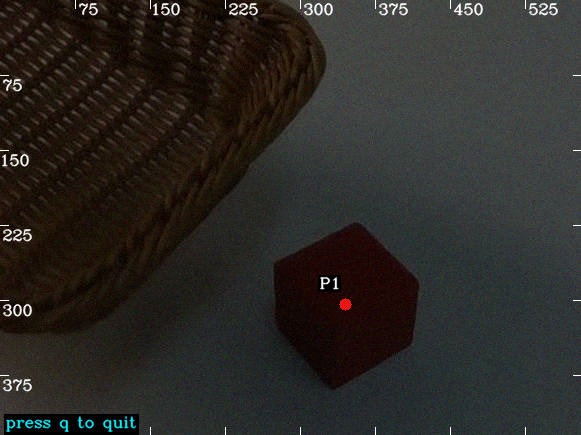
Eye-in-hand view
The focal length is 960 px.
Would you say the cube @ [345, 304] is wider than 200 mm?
no
